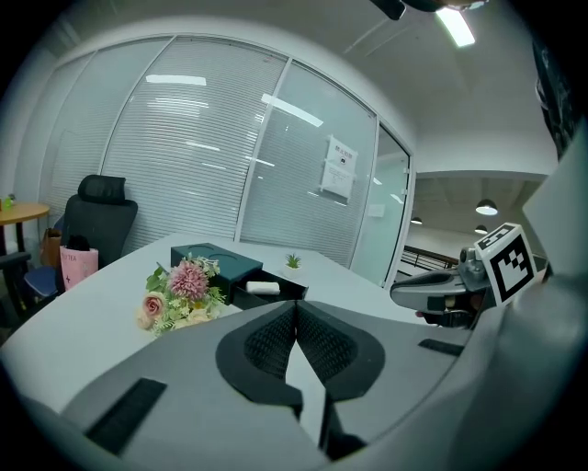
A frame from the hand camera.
Q1. What's the camera depth reading for the surface at (335, 221)? In metres, please. Digits only.
A1. 1.2

Q2. Compare the surface at (374, 187) with the surface at (397, 191): which one is closer to the camera?
A2. surface at (374, 187)

Q3. Which is further into the scene, the surface at (342, 296) or the surface at (373, 249)?
A3. surface at (373, 249)

Q4. quick check: the surface at (378, 249) or the surface at (311, 263) closer to cam?
A4. surface at (311, 263)

Q5. Between the surface at (397, 191) and the surface at (374, 187), what's the distance? In metres, please. Digits only.
A5. 0.6

Q6. Could you tell me how far apart the surface at (311, 263) and the surface at (378, 249) really are? In metres, please. Digits only.
A6. 1.4

